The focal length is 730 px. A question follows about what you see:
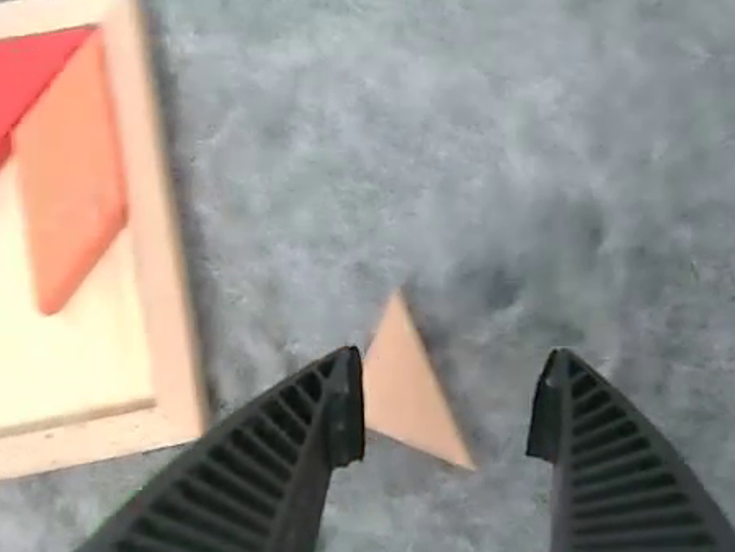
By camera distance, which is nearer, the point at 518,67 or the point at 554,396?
the point at 554,396

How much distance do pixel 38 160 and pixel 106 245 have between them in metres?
0.027

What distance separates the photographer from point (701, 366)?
0.186 meters

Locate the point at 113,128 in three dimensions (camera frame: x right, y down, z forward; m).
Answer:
(-0.065, -0.038, 0.193)

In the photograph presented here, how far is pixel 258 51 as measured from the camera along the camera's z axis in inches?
8.02

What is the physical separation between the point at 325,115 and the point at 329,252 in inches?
1.50

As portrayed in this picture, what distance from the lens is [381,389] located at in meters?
0.182

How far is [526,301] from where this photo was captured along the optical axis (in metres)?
0.190

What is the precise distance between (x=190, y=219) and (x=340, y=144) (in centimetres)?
4.4

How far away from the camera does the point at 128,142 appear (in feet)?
0.632

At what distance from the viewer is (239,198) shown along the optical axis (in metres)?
0.198

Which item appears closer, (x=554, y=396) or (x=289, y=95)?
(x=554, y=396)

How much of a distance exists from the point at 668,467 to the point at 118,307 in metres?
0.142

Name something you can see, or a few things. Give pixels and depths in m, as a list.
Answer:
- small tan triangle (407, 386): 0.181 m

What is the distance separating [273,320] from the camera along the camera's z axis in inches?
7.60

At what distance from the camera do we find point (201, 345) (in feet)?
0.633

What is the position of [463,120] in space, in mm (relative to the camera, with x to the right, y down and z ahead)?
(26, -43, 199)

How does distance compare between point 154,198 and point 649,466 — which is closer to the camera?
point 649,466
